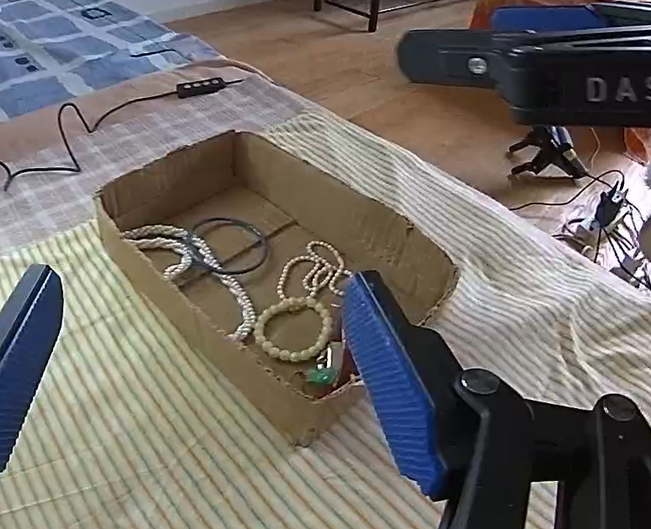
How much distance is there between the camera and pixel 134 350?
1.189 feet

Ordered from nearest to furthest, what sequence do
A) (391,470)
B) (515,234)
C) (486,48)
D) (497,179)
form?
(486,48) < (391,470) < (515,234) < (497,179)

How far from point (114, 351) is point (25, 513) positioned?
14.1cm

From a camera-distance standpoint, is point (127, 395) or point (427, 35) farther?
point (127, 395)

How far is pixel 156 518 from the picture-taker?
0.914 feet

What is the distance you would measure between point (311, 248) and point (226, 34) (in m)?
1.542

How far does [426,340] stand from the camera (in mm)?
101

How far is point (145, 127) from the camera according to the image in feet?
1.924

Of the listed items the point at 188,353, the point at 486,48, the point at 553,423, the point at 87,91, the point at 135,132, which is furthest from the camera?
the point at 87,91

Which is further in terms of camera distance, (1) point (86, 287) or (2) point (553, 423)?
(1) point (86, 287)

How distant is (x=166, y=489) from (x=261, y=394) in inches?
3.38

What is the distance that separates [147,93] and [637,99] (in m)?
0.664

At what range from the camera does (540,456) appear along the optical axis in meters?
0.078

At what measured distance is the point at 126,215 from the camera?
427 mm

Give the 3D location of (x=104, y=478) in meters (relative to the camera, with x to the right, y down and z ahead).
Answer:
(-0.127, 0.142, 0.288)

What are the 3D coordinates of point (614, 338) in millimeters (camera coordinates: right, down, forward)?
(267, 82, 424)

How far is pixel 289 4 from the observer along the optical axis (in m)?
2.050

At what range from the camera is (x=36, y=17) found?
3.058 feet

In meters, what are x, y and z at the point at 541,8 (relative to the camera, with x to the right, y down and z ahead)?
(0.108, -0.109, 0.208)

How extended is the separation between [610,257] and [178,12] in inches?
68.03

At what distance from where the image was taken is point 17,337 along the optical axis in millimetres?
84

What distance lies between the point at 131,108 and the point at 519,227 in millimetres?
495
